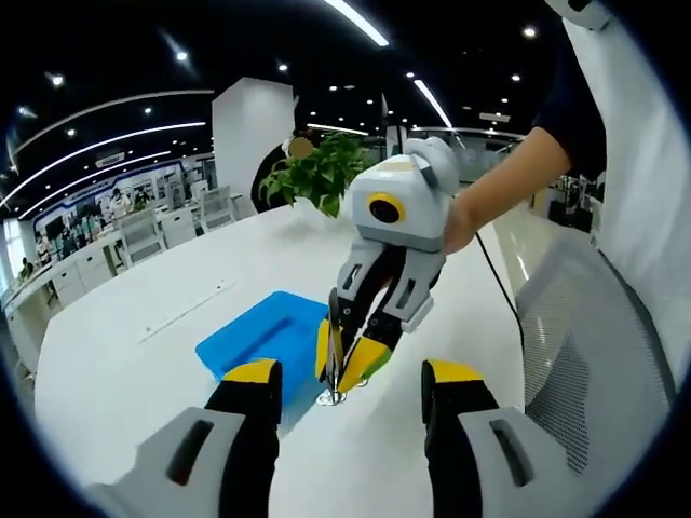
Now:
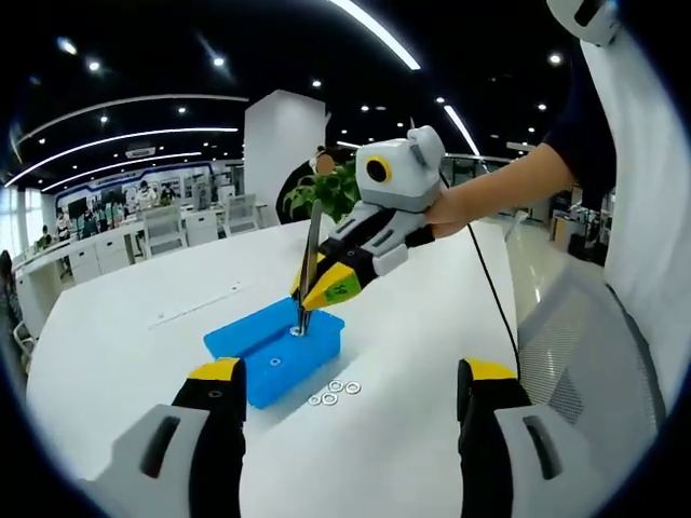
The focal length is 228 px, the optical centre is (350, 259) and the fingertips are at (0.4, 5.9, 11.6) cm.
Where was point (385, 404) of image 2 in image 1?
[394, 395]
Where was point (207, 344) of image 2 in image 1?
[200, 354]
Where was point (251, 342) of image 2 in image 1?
[245, 345]
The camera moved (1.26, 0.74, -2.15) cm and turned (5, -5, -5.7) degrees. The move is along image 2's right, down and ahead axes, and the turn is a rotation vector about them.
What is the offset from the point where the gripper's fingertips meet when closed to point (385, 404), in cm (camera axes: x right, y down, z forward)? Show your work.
Same point in image 1: (394, 395)
Lens distortion: too large to triangulate
Depth ≈ 22.7 cm
Right of the camera ≈ 4.2 cm
Down from the camera ≈ 17.0 cm
From the fingertips = (right, down, depth) − fingertips = (4.2, 17.0, 22.7) − (0.4, 5.9, 11.6) = (3.8, 11.1, 11.1) cm
Between the fingers? no
